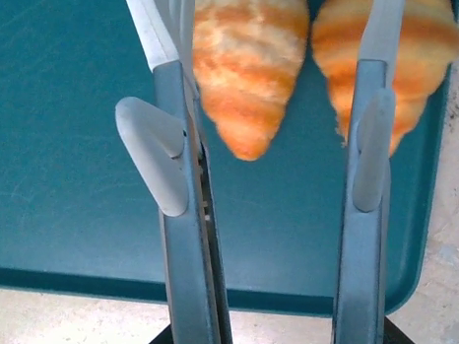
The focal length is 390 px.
**If the ridged croissant near (x=429, y=44) were pushed a little toward the left edge of the frame, would it get farther from the centre?**
No.

**Suppose a fan blew on the ridged croissant near (x=429, y=44) from the side that faces the centre of the picture. Which way would it get pushed, left or right?**
Right.

